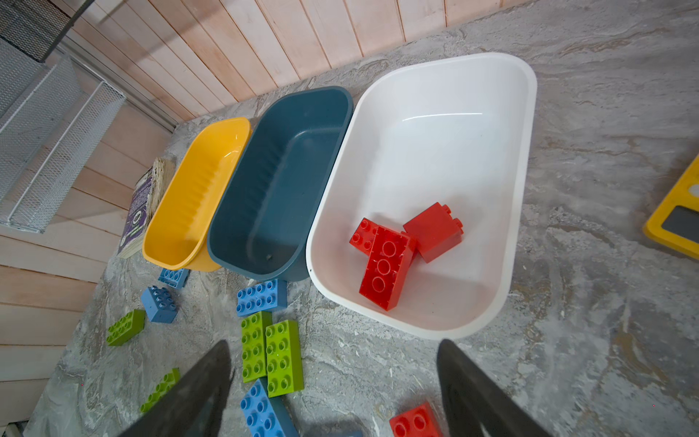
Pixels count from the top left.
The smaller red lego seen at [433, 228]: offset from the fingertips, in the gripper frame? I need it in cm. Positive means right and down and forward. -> [9.2, 2.2, 12.7]
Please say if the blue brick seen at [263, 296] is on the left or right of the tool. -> left
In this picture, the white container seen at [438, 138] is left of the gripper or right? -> right
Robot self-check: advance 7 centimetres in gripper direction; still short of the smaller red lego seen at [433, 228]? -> yes
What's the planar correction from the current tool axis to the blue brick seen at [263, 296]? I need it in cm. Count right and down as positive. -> [-8.2, 13.1]
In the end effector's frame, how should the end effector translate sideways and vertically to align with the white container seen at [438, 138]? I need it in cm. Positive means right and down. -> [12.7, -3.2]
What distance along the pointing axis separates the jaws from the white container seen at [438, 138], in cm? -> 23.0
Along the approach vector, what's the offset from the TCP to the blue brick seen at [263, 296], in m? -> 0.163
